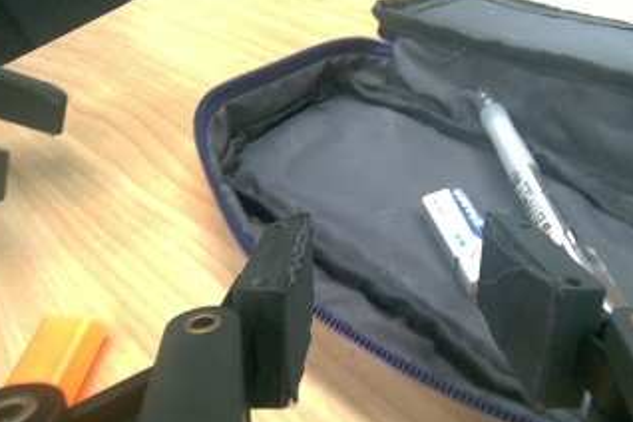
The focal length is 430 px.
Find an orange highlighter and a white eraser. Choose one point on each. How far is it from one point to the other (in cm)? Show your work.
Orange highlighter: at (56, 361), depth ≈ 15.4 cm
White eraser: at (454, 217), depth ≈ 16.7 cm
Gap in the image plane ≈ 15.4 cm
Depth gap = 16.7 − 15.4 = 1.3 cm
Straight-line distance = √(gap in the image plane² + depth gap²) = √(15.4² + 1.3²) = 15.5 cm
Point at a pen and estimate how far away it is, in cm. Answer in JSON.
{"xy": [522, 168], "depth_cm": 17.3}
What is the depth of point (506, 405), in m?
0.107
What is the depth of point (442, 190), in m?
0.190
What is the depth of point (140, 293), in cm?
18.7
